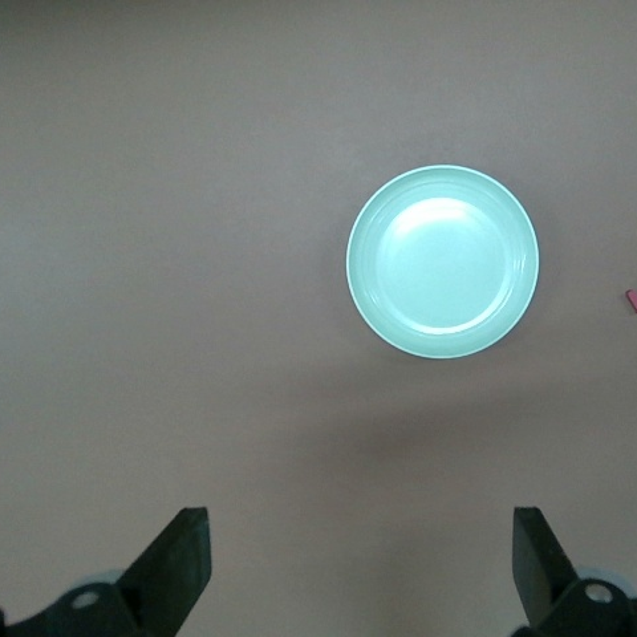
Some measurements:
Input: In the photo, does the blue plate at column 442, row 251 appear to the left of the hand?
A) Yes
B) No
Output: B
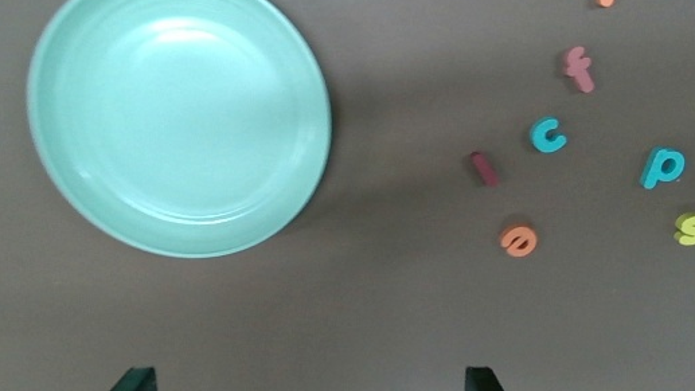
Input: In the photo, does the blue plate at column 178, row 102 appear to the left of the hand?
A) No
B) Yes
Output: B
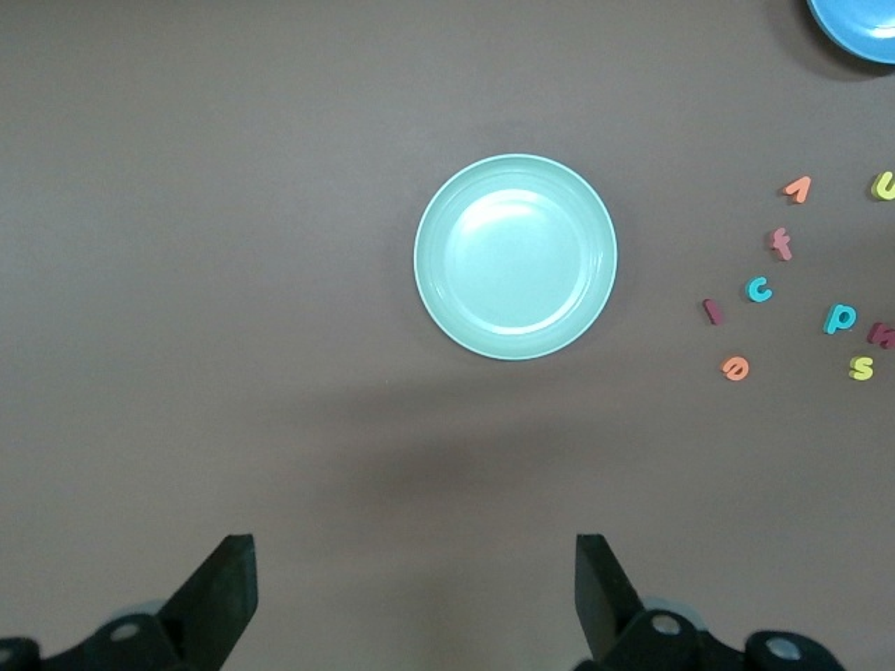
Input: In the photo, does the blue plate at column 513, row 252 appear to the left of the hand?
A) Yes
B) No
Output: B
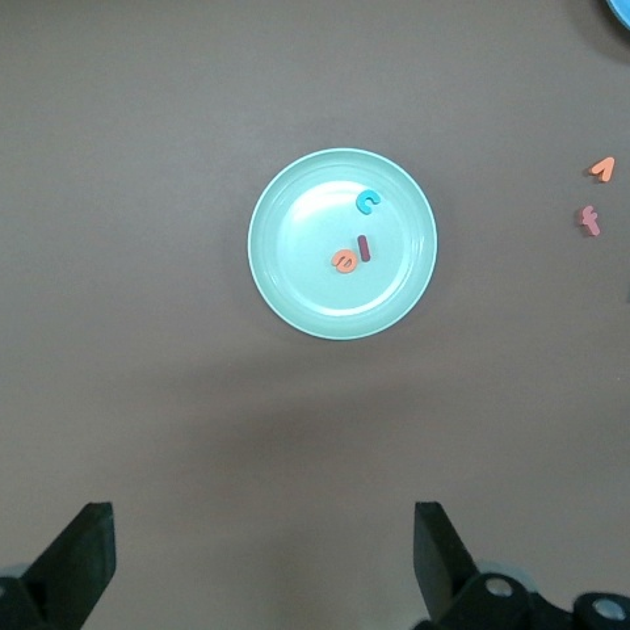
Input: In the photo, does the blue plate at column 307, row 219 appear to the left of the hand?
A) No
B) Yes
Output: A
